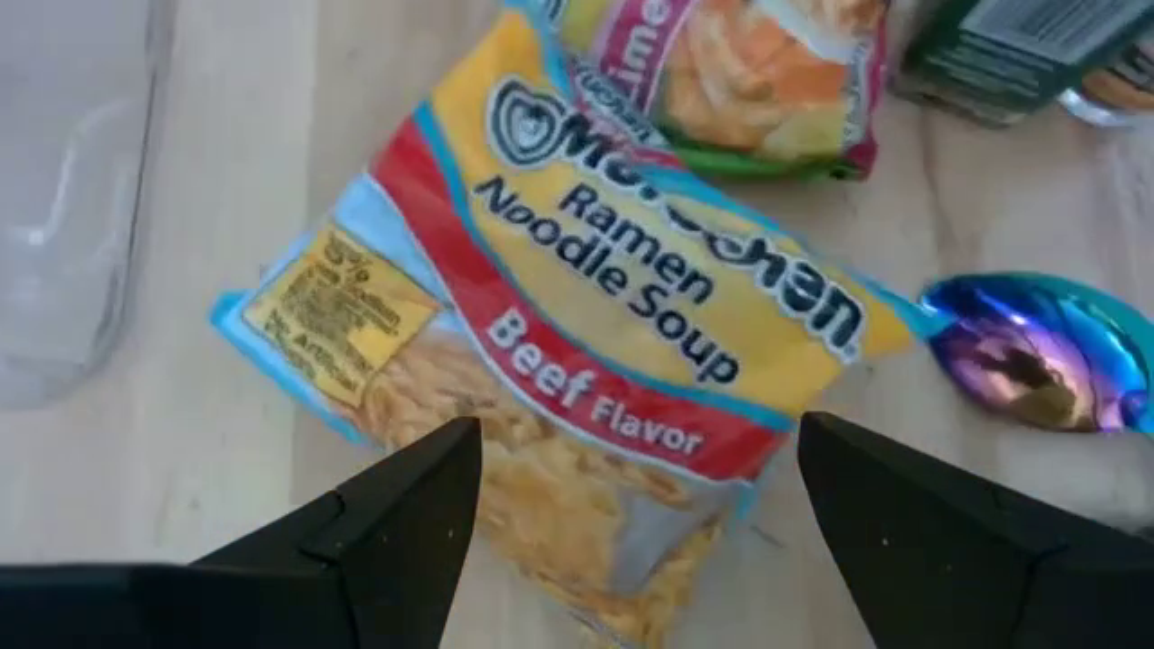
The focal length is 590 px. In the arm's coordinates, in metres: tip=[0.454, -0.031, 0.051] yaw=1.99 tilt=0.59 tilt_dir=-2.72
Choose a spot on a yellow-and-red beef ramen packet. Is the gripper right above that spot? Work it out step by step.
Yellow-and-red beef ramen packet: at (577, 343)
Going straight down, the gripper lands at: (630, 435)
Gap right in the image: about -0.011 m
Gap up in the image: about 0.019 m
Image right, in the arm's axes = (cos(yaw), sin(yaw)) = (cos(1.99), sin(1.99)) = (-0.407, 0.913)
Image up, in the arm's axes = (-sin(yaw), cos(yaw)) = (-0.913, -0.407)
Move = gap right * image right + gap up * image up = -0.011 * (-0.407, 0.913) + 0.019 * (-0.913, -0.407) = (-0.013, -0.018) m
New position = tip + move = (0.454, -0.031) + (-0.013, -0.018) = (0.441, -0.049) m
Distance to move = sqrt((-0.013)^2 + (-0.018)^2) = 0.022 m
Lined up (within 0.02 m)? 0.022 >= 0.02, so no
